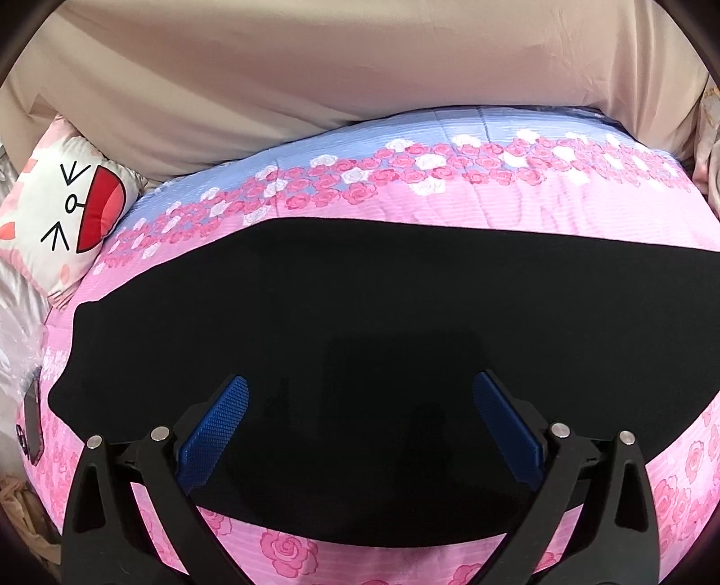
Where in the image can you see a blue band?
(360, 144)

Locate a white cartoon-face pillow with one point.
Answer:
(67, 211)

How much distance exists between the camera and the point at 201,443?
0.068 meters

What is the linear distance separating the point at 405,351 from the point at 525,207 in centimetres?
18.4

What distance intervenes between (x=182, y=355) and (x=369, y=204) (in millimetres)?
216

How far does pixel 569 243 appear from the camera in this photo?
0.561 feet

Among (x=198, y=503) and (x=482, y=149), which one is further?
(x=482, y=149)

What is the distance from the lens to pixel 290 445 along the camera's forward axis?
0.134 meters

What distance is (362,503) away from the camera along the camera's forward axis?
0.358ft

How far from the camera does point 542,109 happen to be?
0.316 m

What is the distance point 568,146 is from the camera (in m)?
0.267

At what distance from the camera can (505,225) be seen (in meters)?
0.210

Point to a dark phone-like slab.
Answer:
(32,418)

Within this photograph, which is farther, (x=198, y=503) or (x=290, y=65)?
(x=290, y=65)

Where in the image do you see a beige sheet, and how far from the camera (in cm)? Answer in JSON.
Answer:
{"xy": [314, 81], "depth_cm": 28.2}

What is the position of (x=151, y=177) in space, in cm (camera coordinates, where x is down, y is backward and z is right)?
(-25.4, -44.5, -45.5)

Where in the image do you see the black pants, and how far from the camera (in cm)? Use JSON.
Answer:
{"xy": [360, 306], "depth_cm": 17.6}

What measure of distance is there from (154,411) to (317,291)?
0.538ft

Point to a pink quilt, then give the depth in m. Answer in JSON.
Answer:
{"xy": [495, 211], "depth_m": 0.223}

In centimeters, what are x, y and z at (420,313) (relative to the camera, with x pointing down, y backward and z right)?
(1.3, -16.6, 3.7)

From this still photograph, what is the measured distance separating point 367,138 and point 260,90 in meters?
0.174

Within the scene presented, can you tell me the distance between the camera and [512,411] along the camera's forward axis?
7.6 centimetres

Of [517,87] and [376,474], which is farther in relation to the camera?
[517,87]
